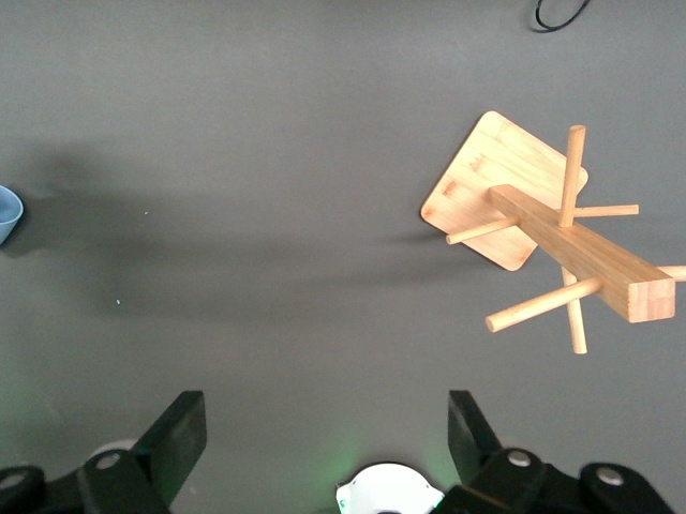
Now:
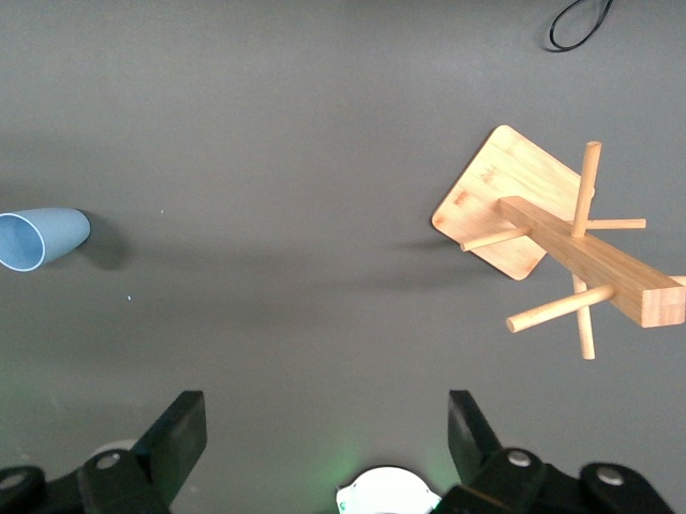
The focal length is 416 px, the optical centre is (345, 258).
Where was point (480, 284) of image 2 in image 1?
[473, 276]
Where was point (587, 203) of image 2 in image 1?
[575, 191]
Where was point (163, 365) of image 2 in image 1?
[156, 368]
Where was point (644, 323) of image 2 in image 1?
[632, 318]
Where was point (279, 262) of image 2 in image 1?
[267, 261]
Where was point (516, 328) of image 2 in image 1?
[495, 327]
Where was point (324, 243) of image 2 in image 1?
[311, 240]
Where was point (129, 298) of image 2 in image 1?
[117, 302]
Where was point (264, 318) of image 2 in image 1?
[254, 318]
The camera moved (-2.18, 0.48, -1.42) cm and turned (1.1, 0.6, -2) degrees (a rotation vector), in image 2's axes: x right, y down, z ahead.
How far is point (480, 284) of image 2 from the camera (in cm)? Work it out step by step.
Match in image 1: (473, 276)
Lens distortion: small
Corrected for the turn = (473, 276) rotated by (-1.1, -0.6, 2) degrees = (468, 288)
Parallax in x = 468 - 480 = -12 px
Pixels from centre = 468 - 345 = 123 px
Depth = (focal length × move right - pixels from centre × move ahead) / parallax = (416 × (-2.18) - 123 × (-1.42)) / (-12) = (-906.88 - (-174.66)) / (-12) = -732.22 / (-12) = 61.0 cm
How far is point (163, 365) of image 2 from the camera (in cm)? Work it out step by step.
Match in image 1: (156, 368)
Lens distortion: small
Corrected for the turn = (156, 368) rotated by (-1.1, -0.6, 2) degrees = (146, 370)
Parallax in x = 146 - 163 = -17 px
Pixels from centre = 146 - 345 = -199 px
Depth = (focal length × move right - pixels from centre × move ahead) / parallax = (416 × (-2.18) - (-199) × (-1.42)) / (-17) = (-906.88 - 282.58) / (-17) = -1189.46 / (-17) = 70.0 cm
